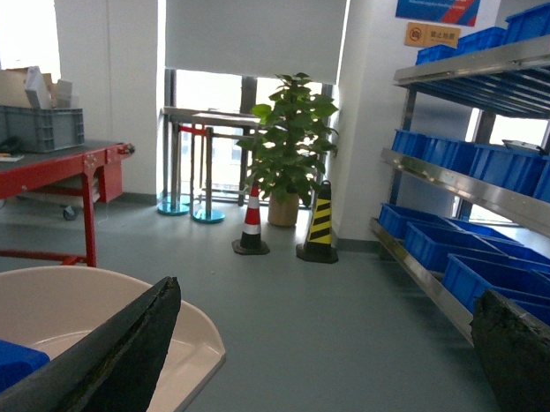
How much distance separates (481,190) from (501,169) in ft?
0.37

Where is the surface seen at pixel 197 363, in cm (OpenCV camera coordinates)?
(-5.9, 12.0, 26.7)

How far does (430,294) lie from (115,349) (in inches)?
81.12

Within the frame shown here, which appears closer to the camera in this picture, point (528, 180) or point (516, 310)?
point (516, 310)

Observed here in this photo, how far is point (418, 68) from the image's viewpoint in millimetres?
2340

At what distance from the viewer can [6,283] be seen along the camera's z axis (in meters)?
0.27

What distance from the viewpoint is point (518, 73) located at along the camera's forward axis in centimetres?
155.3

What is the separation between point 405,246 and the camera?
2.28 meters

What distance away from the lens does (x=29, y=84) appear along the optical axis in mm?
1771

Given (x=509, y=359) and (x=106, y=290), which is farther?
(x=106, y=290)

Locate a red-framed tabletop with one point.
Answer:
[45, 168]

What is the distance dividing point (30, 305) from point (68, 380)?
10.54 inches

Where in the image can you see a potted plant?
(289, 141)

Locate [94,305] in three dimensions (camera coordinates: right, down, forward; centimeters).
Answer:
(-15.2, 8.4, 29.7)

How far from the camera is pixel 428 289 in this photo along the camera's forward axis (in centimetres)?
191.4

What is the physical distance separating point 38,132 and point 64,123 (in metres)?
0.23

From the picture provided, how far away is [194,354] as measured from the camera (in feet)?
0.90

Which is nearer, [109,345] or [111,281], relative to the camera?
[109,345]

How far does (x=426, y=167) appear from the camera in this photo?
208.1 centimetres
